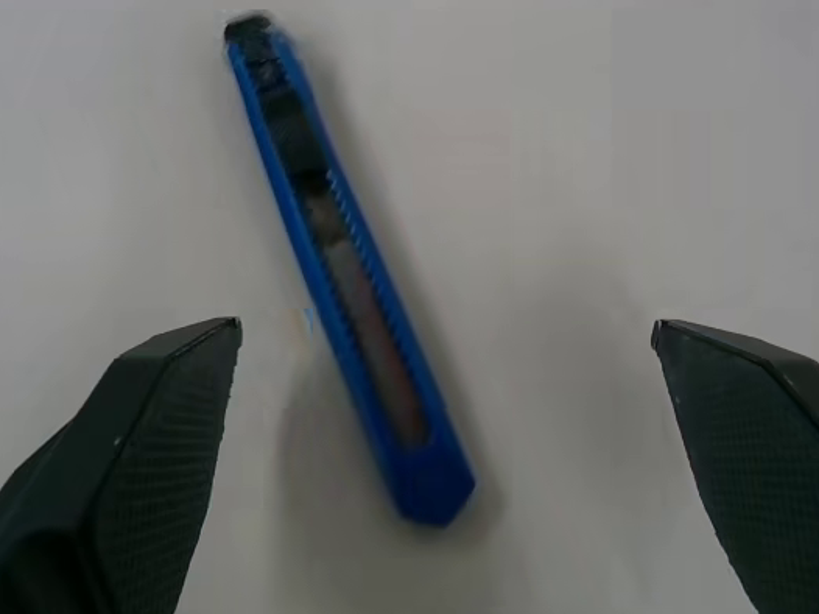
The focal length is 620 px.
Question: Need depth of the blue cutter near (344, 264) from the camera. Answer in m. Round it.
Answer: around 0.13 m

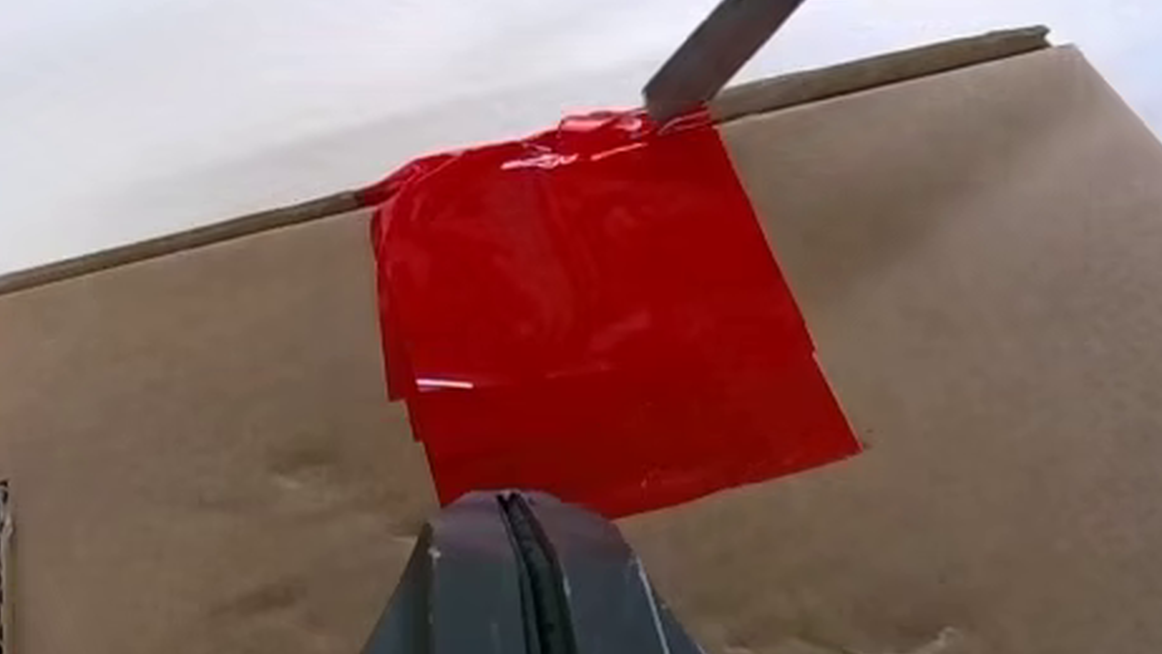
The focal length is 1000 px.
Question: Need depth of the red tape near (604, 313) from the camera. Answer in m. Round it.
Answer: around 0.13 m

